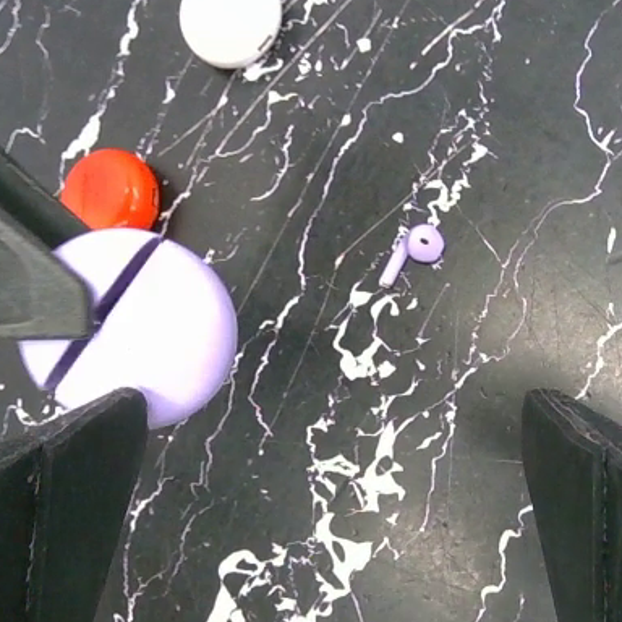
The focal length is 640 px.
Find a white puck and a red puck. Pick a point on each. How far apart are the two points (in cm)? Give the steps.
White puck: at (230, 12), depth: about 29.3 cm
Red puck: at (110, 190), depth: about 30.1 cm
Offset in the image plane: about 10.0 cm
Depth offset = 30.1 - 29.3 = 0.8 cm
Straight-line distance = sqrt(offset in the image plane^2 + depth offset^2) = sqrt(10.0^2 + 0.8^2) = 10.0 cm
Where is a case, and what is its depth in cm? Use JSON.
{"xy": [143, 328], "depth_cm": 14.7}
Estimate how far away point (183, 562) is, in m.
0.299
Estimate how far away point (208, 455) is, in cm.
29.9
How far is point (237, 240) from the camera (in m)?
0.304
